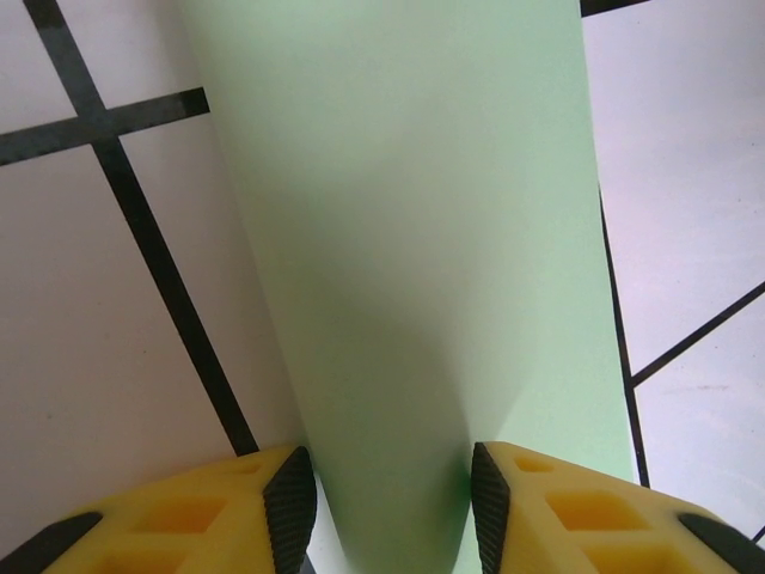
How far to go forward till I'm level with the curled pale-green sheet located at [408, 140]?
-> 2.7 centimeters
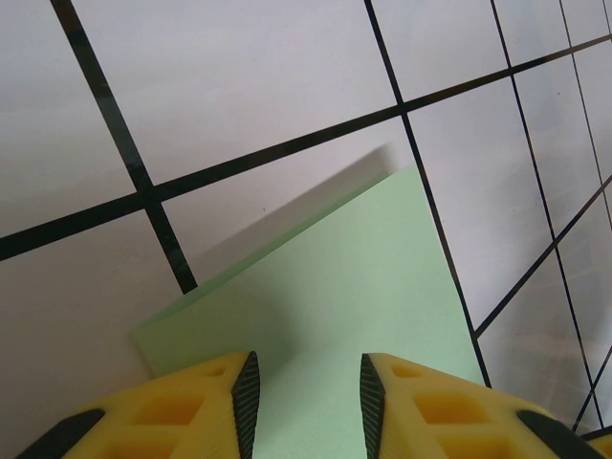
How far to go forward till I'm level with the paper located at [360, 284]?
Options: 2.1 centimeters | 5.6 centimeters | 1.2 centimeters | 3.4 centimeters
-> 3.4 centimeters
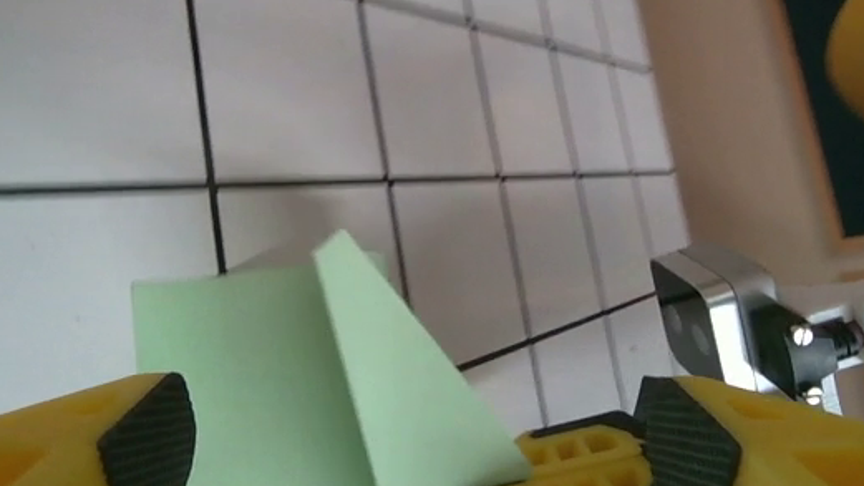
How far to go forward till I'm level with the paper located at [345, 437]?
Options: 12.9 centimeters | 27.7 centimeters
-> 12.9 centimeters
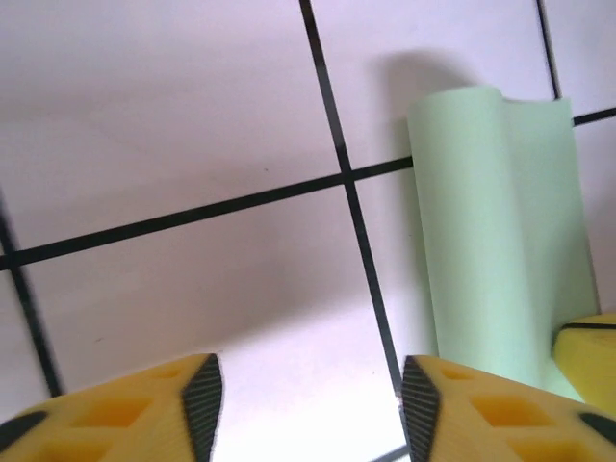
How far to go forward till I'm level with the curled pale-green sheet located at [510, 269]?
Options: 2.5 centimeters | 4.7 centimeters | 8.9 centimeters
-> 4.7 centimeters
